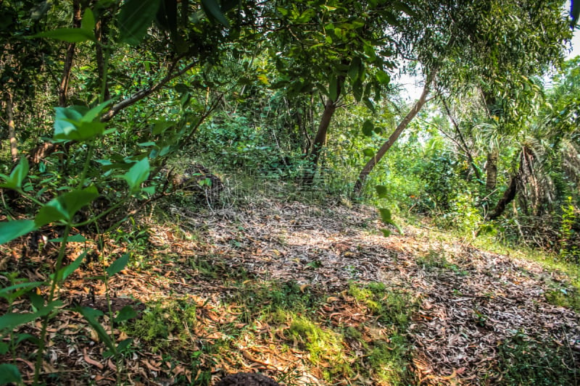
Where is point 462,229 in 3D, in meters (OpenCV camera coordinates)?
(2.30, 0.49, 4.55)

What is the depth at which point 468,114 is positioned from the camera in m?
6.24

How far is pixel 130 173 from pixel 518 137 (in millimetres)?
5719

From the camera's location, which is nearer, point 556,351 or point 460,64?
point 556,351

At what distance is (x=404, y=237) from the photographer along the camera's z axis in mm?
3854

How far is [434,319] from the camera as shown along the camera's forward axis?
2398mm

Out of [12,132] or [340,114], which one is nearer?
[12,132]

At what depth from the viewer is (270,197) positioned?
4.49 m

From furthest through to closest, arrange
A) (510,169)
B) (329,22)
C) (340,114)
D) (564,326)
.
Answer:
1. (340,114)
2. (510,169)
3. (564,326)
4. (329,22)

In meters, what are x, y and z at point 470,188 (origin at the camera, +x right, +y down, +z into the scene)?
(3.15, -0.08, 5.95)

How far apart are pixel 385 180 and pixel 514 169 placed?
6.45 ft

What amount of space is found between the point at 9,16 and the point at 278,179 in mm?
3962

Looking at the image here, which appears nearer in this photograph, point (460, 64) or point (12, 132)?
point (12, 132)

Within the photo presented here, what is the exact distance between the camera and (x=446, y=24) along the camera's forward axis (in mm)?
3863

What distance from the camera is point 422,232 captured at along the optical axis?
425 centimetres

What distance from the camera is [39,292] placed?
1.29 m

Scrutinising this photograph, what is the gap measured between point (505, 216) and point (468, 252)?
95.2 inches

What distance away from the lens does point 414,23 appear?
11.7 feet

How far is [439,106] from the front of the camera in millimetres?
6891

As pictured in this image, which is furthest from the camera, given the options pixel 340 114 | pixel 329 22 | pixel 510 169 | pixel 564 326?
pixel 340 114

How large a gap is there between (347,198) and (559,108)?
276 cm

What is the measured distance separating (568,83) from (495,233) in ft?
26.5

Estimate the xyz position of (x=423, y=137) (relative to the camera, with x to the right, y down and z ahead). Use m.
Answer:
(3.71, -1.56, 9.52)
